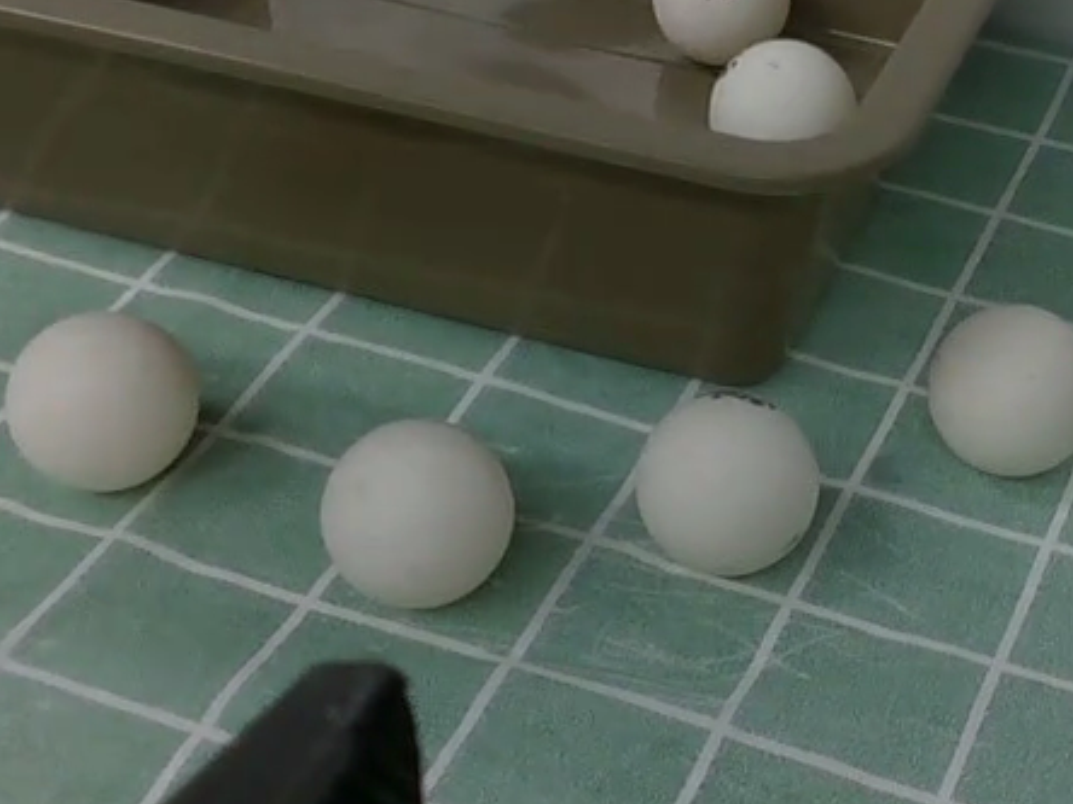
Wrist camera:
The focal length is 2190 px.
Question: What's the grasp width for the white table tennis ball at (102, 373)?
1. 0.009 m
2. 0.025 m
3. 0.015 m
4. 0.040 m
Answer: 4. 0.040 m

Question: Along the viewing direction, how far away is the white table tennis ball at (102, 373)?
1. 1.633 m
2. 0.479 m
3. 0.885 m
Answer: 2. 0.479 m

